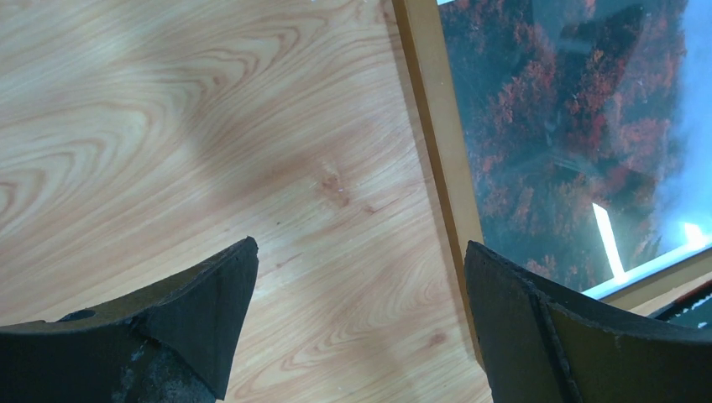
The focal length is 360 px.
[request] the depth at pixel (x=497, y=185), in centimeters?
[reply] around 27.4 cm
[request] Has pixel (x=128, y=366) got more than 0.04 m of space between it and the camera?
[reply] yes
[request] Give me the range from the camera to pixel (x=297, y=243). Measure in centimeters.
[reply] around 25.9 cm
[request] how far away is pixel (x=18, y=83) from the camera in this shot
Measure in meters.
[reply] around 0.190 m
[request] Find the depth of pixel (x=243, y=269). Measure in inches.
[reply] around 5.2 in
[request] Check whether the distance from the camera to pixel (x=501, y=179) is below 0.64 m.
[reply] yes
